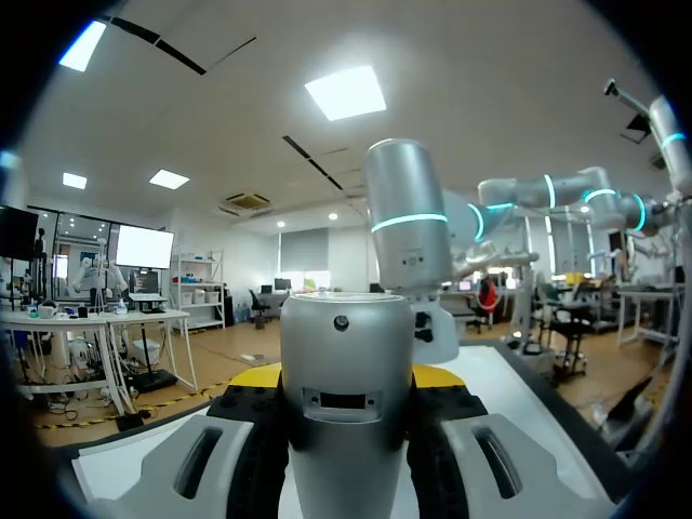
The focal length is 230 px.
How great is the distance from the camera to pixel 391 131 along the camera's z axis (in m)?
2.241

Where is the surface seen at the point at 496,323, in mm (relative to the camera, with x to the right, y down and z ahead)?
(3151, 1226, 4136)

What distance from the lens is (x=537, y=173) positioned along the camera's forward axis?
256.9cm

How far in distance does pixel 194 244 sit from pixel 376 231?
5259mm

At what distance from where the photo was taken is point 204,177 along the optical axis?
9.370 feet

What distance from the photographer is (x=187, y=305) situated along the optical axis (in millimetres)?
3509

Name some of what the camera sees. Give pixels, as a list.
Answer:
- inspection probe (346, 411)

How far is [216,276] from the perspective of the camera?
472.3 centimetres

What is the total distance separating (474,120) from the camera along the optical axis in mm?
1842

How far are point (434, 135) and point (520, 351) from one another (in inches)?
98.45

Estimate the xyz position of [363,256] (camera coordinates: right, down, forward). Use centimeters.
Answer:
(30.6, -25.5, 556.7)

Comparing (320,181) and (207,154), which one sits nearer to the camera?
(207,154)

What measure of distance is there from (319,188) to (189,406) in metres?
3.655

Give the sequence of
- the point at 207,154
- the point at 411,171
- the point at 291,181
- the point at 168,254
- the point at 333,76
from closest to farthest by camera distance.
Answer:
the point at 411,171 < the point at 333,76 < the point at 168,254 < the point at 207,154 < the point at 291,181

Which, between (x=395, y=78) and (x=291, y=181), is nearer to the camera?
(x=395, y=78)

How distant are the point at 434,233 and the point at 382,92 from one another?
2027mm

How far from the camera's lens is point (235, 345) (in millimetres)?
3177

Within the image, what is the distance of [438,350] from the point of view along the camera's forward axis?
0.234 m
